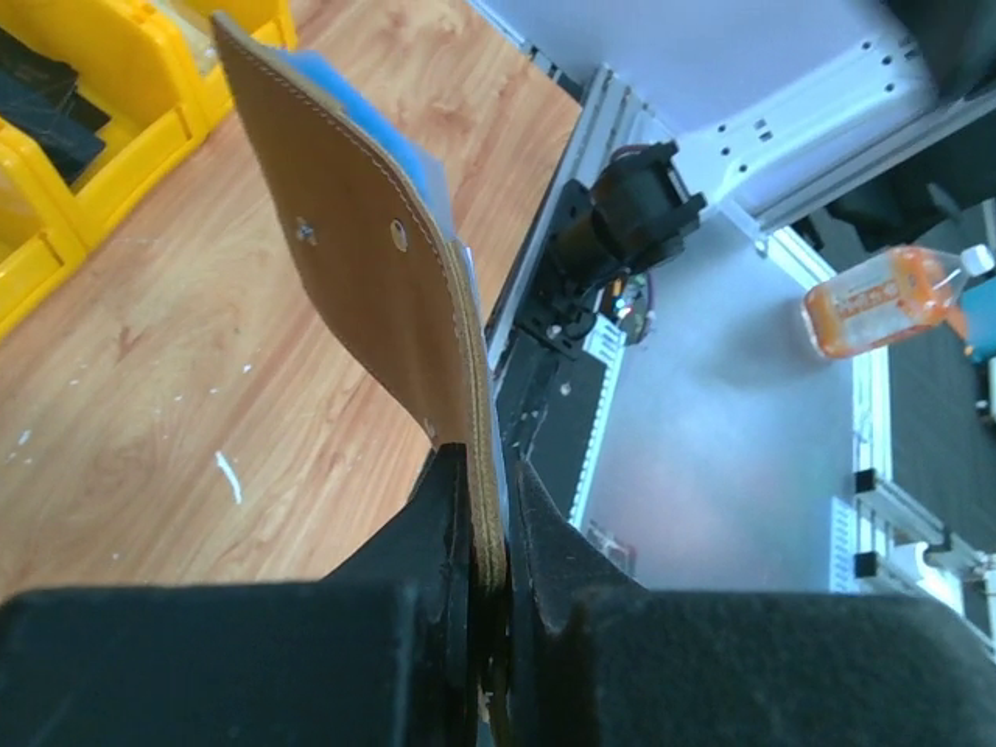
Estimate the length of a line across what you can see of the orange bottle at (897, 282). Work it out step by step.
Physical span ≈ 10.6 cm
Endpoints: (892, 247), (906, 336)
Span in the image = √((906 - 892)² + (336 - 247)²) = 90 px
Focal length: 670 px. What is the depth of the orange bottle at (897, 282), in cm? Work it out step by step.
Depth = focal length · physical span / span in the image = 670 · 10.6 / 90 = 78.9 cm
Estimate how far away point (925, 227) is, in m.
2.213
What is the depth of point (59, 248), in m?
0.353
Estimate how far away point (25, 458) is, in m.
0.348
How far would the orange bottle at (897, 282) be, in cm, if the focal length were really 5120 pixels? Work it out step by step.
Depth = focal length · physical span / span in the image = 5120 · 10.6 / 90 = 603.0 cm
